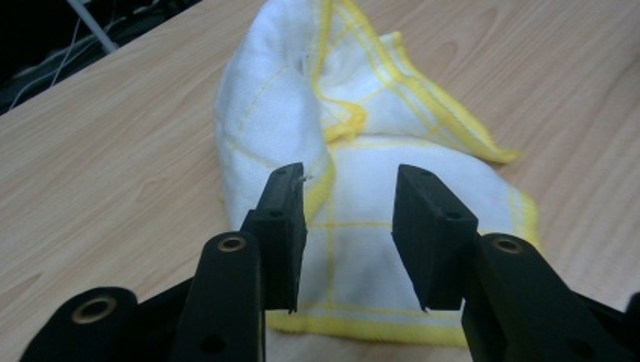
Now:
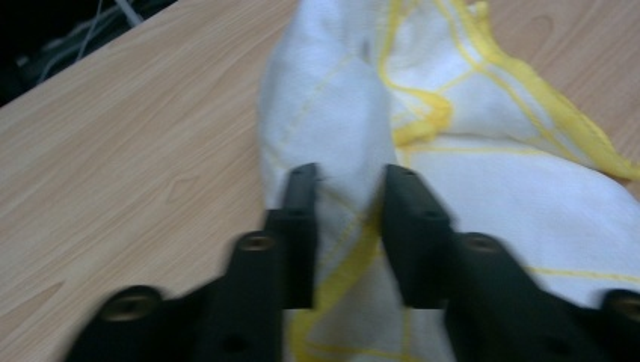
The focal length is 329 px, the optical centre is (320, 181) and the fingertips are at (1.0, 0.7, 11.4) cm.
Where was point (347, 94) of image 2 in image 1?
[286, 92]
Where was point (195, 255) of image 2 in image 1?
[161, 243]
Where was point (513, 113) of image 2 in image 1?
[408, 114]
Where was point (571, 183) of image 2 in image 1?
[452, 166]
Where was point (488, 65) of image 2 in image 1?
[394, 83]
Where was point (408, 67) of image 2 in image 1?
[336, 84]
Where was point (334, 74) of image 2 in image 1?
[275, 77]
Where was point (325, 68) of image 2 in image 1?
[268, 73]
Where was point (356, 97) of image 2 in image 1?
[293, 94]
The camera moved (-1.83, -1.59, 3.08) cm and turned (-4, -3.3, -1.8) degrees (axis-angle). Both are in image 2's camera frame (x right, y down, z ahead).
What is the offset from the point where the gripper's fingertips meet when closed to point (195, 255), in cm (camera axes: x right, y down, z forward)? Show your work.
Match in image 1: (161, 243)
Lens distortion: small
Corrected for the turn = (161, 243) rotated by (4, 3.3, 1.8) degrees = (184, 214)
Parallax in y = 214 − 255 = -41 px
Pixels from centre = 214 − 181 = 33 px
Depth = (focal length × move down − pixels from centre × move ahead) / parallax = (329 × (-1.59) − 33 × 3.08) / (-41) = (-523.11 − 101.64) / (-41) = -624.75 / (-41) = 15.2 cm
Right of the camera = (x − centre x) × depth / focal length = (195 − 320) × 15.2 / 329 = -5.8 cm
Down from the camera = (y − centre y) × depth / focal length = (255 − 181) × 15.2 / 329 = 3.4 cm
Offset = (right, down, depth) − fingertips = (-5.8, 3.4, 15.2) − (1.0, 0.7, 11.4) = (-6.8, 2.7, 3.8) cm
If I closed now, would that point be between the fingertips? no
